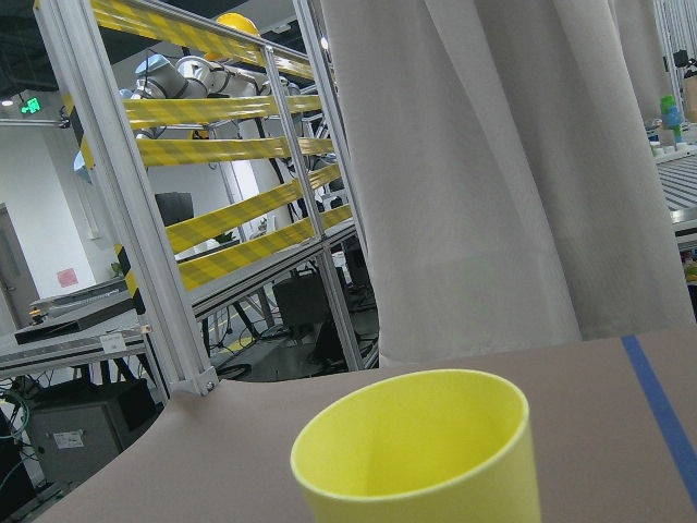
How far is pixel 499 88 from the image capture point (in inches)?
33.25

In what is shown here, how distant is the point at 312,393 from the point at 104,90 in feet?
1.101

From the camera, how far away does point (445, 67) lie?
35.43 inches

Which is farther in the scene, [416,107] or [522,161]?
[416,107]

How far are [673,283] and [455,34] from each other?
1.760 feet

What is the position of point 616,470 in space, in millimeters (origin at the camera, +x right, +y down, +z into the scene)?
(131, 101, 246)

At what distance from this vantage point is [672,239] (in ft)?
2.614

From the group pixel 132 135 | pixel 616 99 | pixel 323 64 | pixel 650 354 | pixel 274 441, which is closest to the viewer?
pixel 650 354

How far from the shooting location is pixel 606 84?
77.5 cm

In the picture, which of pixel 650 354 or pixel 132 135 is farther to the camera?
pixel 132 135

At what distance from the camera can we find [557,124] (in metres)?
0.861

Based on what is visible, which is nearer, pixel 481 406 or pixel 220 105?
pixel 481 406

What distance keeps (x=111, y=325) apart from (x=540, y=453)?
1462 millimetres

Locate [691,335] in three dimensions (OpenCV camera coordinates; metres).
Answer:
(0.241, 0.050, 0.355)

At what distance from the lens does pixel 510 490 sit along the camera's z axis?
13.7 cm

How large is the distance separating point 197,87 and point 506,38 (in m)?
1.427

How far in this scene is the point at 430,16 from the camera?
886mm

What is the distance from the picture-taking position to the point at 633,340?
37.4cm

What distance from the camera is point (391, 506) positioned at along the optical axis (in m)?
0.129

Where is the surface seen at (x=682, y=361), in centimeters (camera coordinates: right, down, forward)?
(21.5, 6.3, 32.5)

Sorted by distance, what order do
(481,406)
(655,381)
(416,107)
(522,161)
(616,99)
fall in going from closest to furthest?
(481,406), (655,381), (616,99), (522,161), (416,107)

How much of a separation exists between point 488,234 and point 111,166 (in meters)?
0.677
